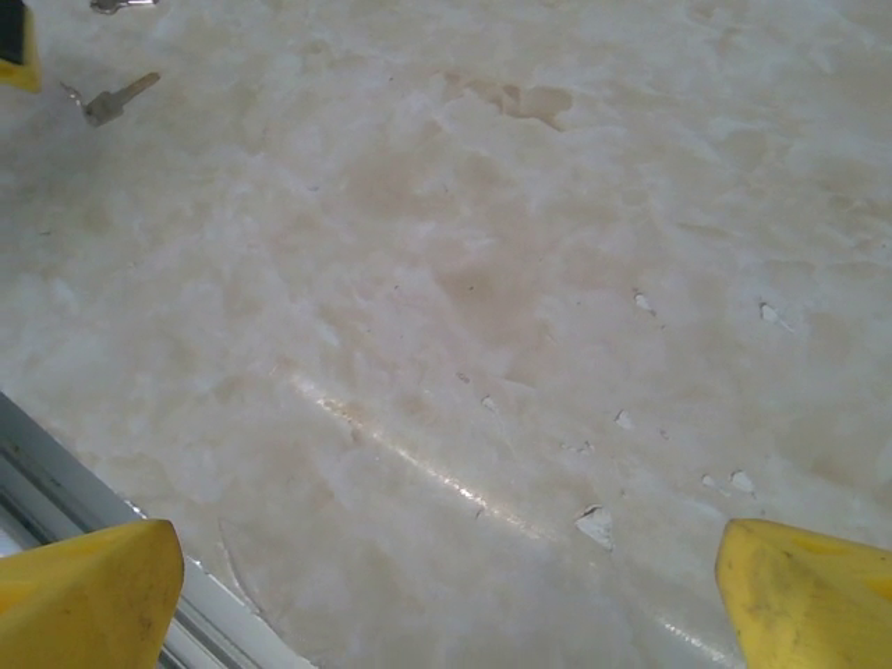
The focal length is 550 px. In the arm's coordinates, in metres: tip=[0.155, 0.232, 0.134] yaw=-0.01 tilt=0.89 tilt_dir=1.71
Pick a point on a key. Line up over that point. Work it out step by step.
Key: at (106, 108)
Spot straight below the gripper: (507, 568)
Offset right in the picture ≈ -0.243 m
Offset up in the picture ≈ 0.274 m
Picture right, in the arm's axes = (cos(yaw), sin(yaw)) = (cos(-0.01), sin(-0.01)) = (1.000, -0.010)
Picture up, in the arm's axes = (-sin(yaw), cos(yaw)) = (0.010, 1.000)
Move = offset right · picture right + offset up · picture up = -0.243 · (1.000, -0.010) + 0.274 · (0.010, 1.000) = (-0.240, 0.276) m
Target = tip + move = (0.155, 0.232) + (-0.240, 0.276) = (-0.085, 0.508) m
Distance to move = √((-0.240)² + 0.276²) = 0.366 m
Lined up before moving (within 0.02 m)? 0.366 ≥ 0.02, so no
